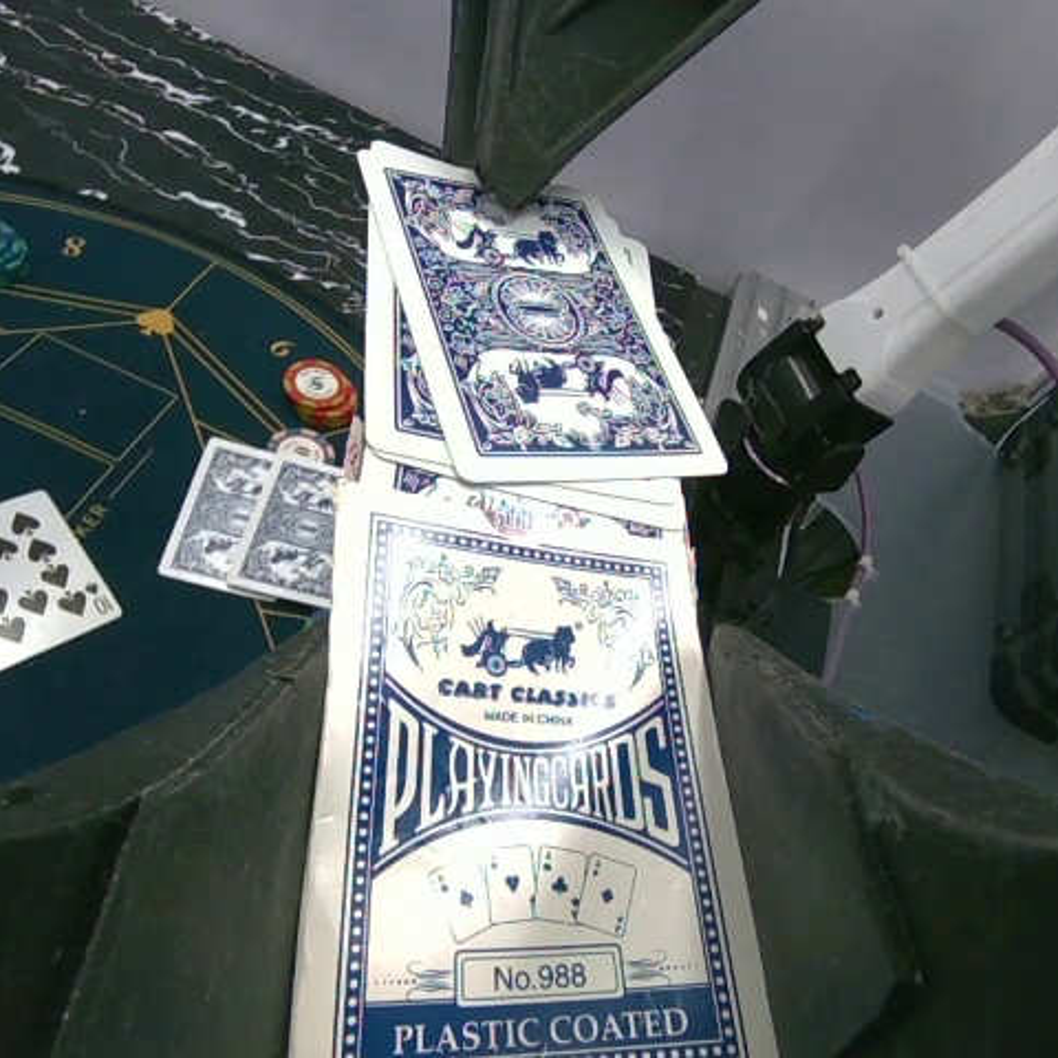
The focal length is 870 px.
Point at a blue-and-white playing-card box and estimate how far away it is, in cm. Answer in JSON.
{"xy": [525, 891], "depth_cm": 11.8}
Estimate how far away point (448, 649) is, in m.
0.132
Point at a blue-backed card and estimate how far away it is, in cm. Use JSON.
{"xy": [554, 375], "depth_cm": 17.2}
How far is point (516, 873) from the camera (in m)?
0.119
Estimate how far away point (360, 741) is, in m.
0.121
